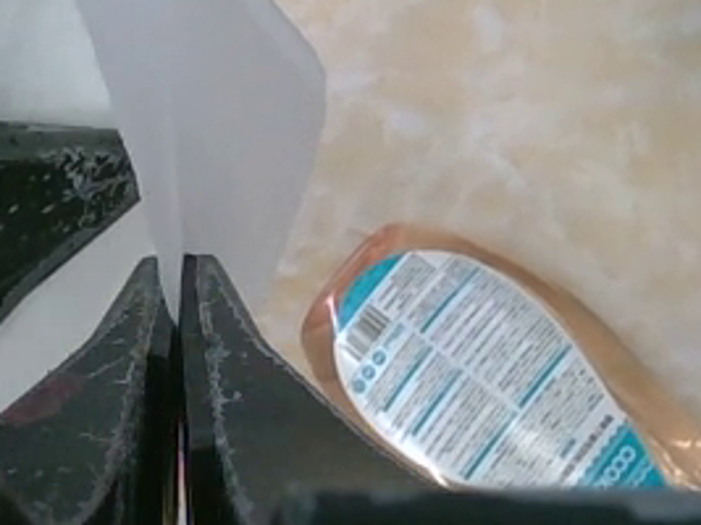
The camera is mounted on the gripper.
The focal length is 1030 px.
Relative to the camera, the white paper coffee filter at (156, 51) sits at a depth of 14 cm.
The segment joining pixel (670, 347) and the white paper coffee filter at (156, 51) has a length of 30 cm.
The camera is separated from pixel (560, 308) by 36 cm.
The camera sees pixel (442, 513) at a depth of 4 cm.
